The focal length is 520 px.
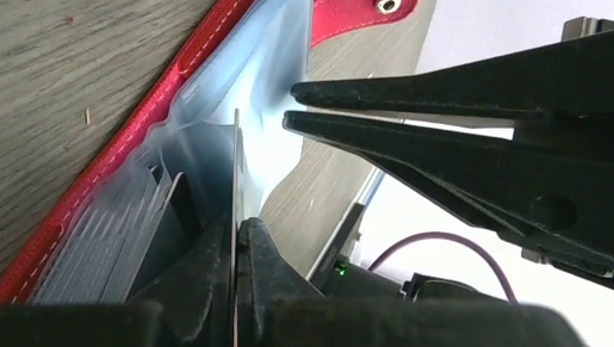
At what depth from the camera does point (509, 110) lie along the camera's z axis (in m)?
0.130

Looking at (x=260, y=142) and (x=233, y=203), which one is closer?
(x=233, y=203)

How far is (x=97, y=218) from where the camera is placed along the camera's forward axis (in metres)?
0.097

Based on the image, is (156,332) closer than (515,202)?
Yes

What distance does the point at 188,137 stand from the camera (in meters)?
0.118

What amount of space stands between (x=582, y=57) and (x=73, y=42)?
0.107 meters

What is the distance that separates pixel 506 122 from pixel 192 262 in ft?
0.300

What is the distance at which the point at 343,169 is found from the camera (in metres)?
0.401

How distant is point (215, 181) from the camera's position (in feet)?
0.415

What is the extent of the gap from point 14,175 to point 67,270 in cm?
2.2

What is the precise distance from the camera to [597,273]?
14.5 cm

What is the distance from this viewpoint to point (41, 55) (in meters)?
0.077

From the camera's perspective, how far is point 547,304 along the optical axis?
0.721 m

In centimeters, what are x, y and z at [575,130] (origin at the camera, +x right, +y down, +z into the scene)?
(6.3, -1.0, 13.1)

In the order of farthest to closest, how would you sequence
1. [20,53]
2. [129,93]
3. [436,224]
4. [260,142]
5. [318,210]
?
[436,224] > [318,210] > [260,142] > [129,93] > [20,53]

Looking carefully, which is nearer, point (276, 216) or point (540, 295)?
point (276, 216)

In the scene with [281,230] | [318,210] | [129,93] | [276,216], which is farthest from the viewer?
[318,210]

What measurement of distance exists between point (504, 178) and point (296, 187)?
0.513 ft

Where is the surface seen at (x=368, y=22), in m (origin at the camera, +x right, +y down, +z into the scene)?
(0.023, -0.057, 0.197)

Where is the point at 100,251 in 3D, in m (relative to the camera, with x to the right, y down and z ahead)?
(-0.039, 0.015, 0.094)

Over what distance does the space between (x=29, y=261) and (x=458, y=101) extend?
106 millimetres

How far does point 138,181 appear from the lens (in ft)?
0.335

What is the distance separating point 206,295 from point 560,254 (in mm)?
111
